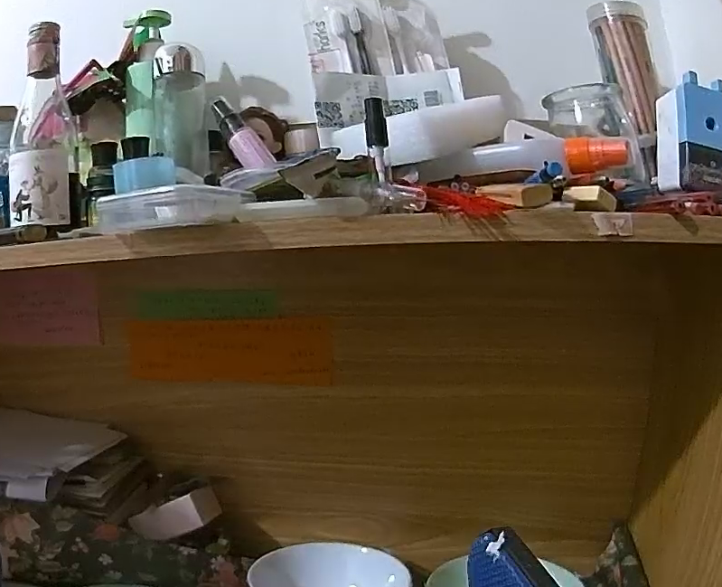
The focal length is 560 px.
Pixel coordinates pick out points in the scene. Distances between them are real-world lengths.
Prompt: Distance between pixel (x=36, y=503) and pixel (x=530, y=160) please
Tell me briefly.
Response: roughly 0.476 meters

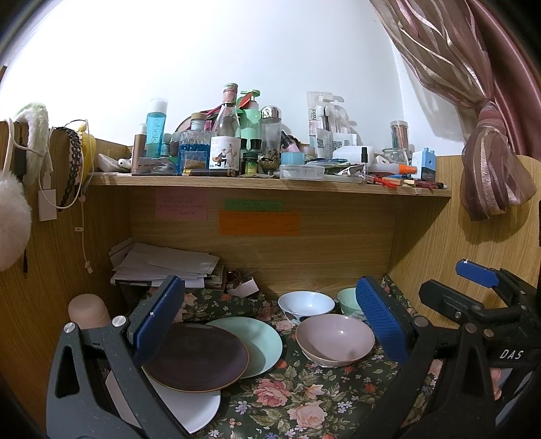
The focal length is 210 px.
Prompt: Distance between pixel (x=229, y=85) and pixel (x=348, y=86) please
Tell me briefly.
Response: roughly 0.391 meters

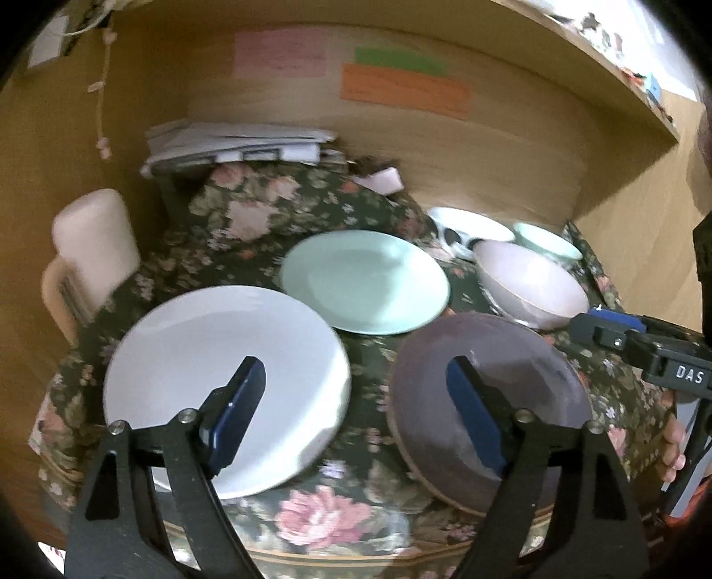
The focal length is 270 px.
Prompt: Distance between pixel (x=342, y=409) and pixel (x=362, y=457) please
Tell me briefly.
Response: roughly 0.036 meters

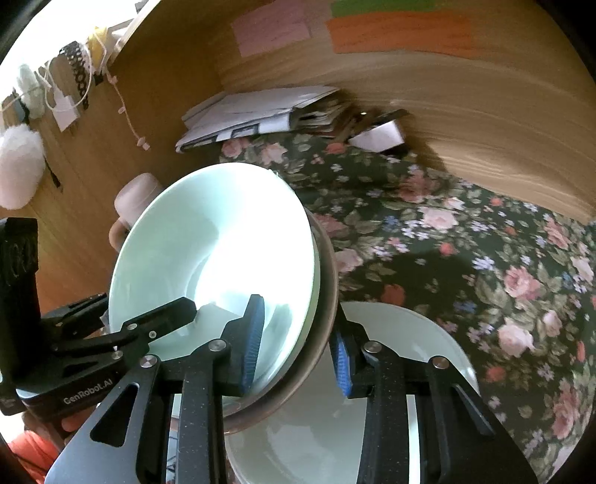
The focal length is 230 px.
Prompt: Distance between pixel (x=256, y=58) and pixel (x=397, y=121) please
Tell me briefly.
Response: roughly 0.272 meters

